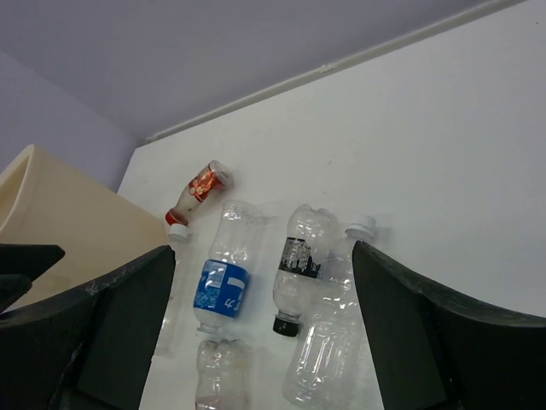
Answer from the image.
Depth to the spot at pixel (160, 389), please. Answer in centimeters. ~49.7 cm.
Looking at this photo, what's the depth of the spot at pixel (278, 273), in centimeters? ~40.1 cm.
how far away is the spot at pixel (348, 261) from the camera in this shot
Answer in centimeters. ~41.4 cm.
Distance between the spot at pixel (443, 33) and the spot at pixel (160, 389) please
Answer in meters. ~0.672 m.
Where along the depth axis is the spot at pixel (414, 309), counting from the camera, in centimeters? ~8.4 cm.
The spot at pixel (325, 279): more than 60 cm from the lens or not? No.
